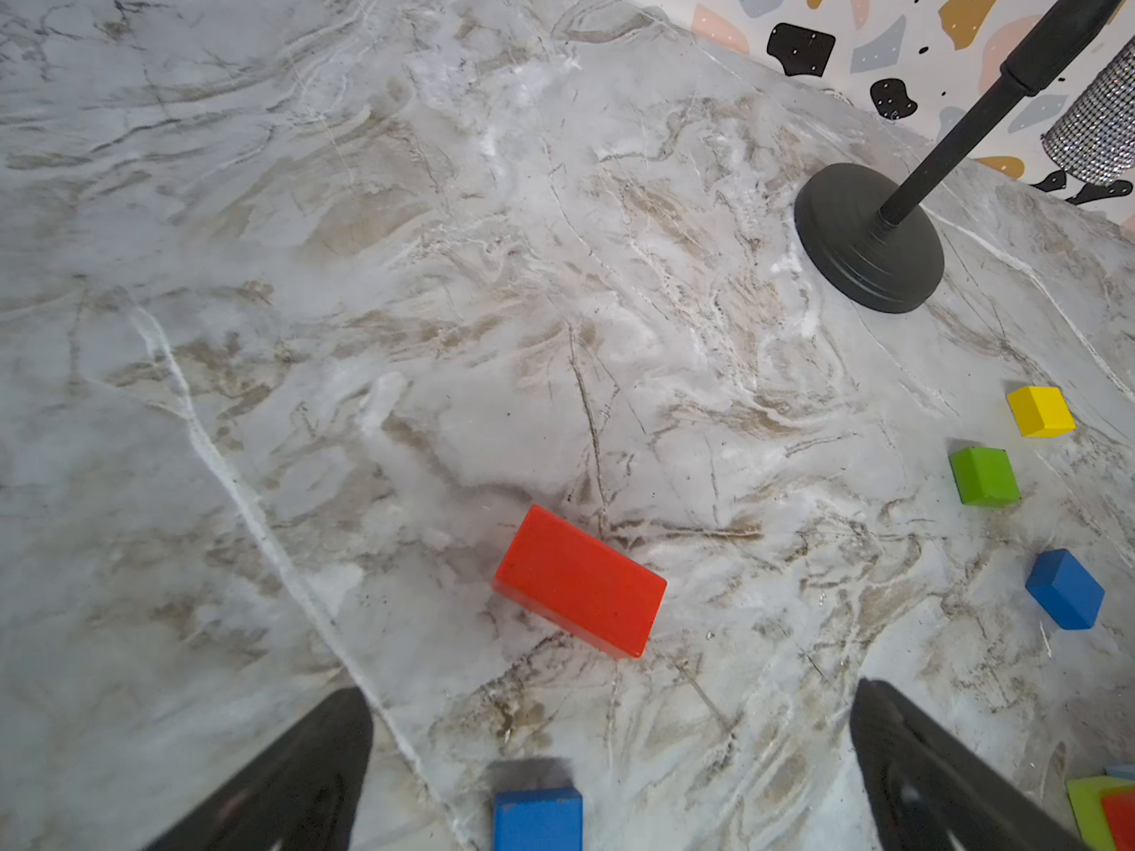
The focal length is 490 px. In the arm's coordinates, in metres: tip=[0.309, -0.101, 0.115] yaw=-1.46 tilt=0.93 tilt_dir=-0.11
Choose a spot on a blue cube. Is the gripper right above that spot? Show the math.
Blue cube: pixel (1064, 587)
Where the gripper would land: (527, 704)
Offset right in the picture ≈ 0.291 m
Offset up in the picture ≈ 0.051 m
Picture right, in the arm's axes = (cos(yaw), sin(yaw)) = (cos(-1.46), sin(-1.46)) = (0.111, -0.994)
Picture up, in the arm's axes = (-sin(yaw), cos(yaw)) = (0.994, 0.111)
Move = offset right × picture right + offset up × picture up = 0.291 × (0.111, -0.994) + 0.051 × (0.994, 0.111) = (0.083, -0.284) m
Target = tip + move = (0.309, -0.101) + (0.083, -0.284) = (0.392, -0.385) m
Distance to move = √(0.083² + (-0.284)²) = 0.296 m
Lined up (within 0.02 m)? 0.296 ≥ 0.02, so no
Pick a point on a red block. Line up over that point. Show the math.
Red block: pixel (562, 575)
Where the gripper would land: (527, 704)
Offset right in the picture ≈ 0.006 m
Offset up in the picture ≈ 0.041 m
Picture right, in the arm's axes = (cos(yaw), sin(yaw)) = (cos(-1.46), sin(-1.46)) = (0.111, -0.994)
Picture up, in the arm's axes = (-sin(yaw), cos(yaw)) = (0.994, 0.111)
Move = offset right × picture right + offset up × picture up = 0.006 × (0.111, -0.994) + 0.041 × (0.994, 0.111) = (0.041, -0.001) m
Target = tip + move = (0.309, -0.101) + (0.041, -0.001) = (0.350, -0.102) m
Distance to move = √(0.041² + (-0.001)²) = 0.041 m
Lined up before the move (within 0.02 m)? 0.041 ≥ 0.02, so no
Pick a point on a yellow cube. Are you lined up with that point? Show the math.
Yellow cube: pixel (1039, 406)
Where the gripper would land: (527, 704)
Offset right in the picture ≈ 0.323 m
Offset up in the picture ≈ 0.160 m
Picture right, in the arm's axes = (cos(yaw), sin(yaw)) = (cos(-1.46), sin(-1.46)) = (0.111, -0.994)
Picture up, in the arm's axes = (-sin(yaw), cos(yaw)) = (0.994, 0.111)
Move = offset right × picture right + offset up × picture up = 0.323 × (0.111, -0.994) + 0.160 × (0.994, 0.111) = (0.195, -0.303) m
Target = tip + move = (0.309, -0.101) + (0.195, -0.303) = (0.504, -0.404) m
Distance to move = √(0.195² + (-0.303)²) = 0.360 m
Lined up (within 0.02 m)? 0.360 ≥ 0.02, so no
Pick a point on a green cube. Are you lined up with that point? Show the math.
Green cube: pixel (982, 469)
Where the gripper would land: (527, 704)
Offset right in the picture ≈ 0.253 m
Offset up in the picture ≈ 0.112 m
Picture right, in the arm's axes = (cos(yaw), sin(yaw)) = (cos(-1.46), sin(-1.46)) = (0.111, -0.994)
Picture up, in the arm's axes = (-sin(yaw), cos(yaw)) = (0.994, 0.111)
Move = offset right × picture right + offset up × picture up = 0.253 × (0.111, -0.994) + 0.112 × (0.994, 0.111) = (0.139, -0.239) m
Target = tip + move = (0.309, -0.101) + (0.139, -0.239) = (0.448, -0.340) m
Distance to move = √(0.139² + (-0.239)²) = 0.276 m
Lined up (within 0.02 m)? 0.276 ≥ 0.02, so no
